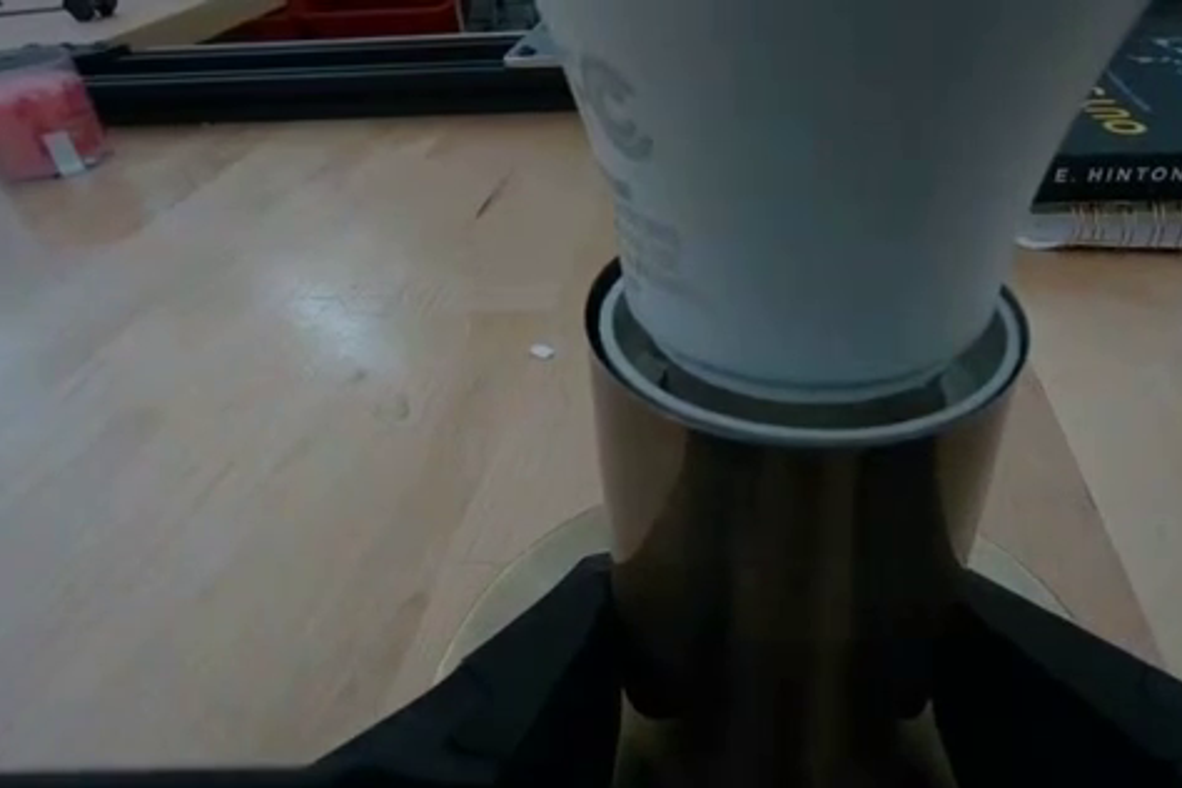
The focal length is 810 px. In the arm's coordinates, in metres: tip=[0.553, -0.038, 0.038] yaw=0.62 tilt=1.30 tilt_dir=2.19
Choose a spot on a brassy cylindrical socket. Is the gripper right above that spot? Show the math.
Brassy cylindrical socket: pixel (796, 539)
Where the gripper would land: (769, 737)
Gap right in the picture ≈ -0.001 m
Gap up in the picture ≈ -0.025 m, ignoring height (the point only appears above the landing spot because of the viewpoint)
Picture right, in the arm's axes = (cos(yaw), sin(yaw)) = (cos(0.62), sin(0.62)) = (0.814, 0.581)
Picture up, in the arm's axes = (-sin(yaw), cos(yaw)) = (-0.581, 0.814)
Move = gap right × picture right + gap up × picture up = -0.001 × (0.814, 0.581) + (-0.025) × (-0.581, 0.814) = (0.014, -0.021) m
Goal = tip + move = (0.553, -0.038) + (0.014, -0.021) = (0.567, -0.059) m
Length of the move = √(0.014² + (-0.021)²) = 0.025 m
Lined up (within 0.02 m)? 0.025 ≥ 0.02, so no
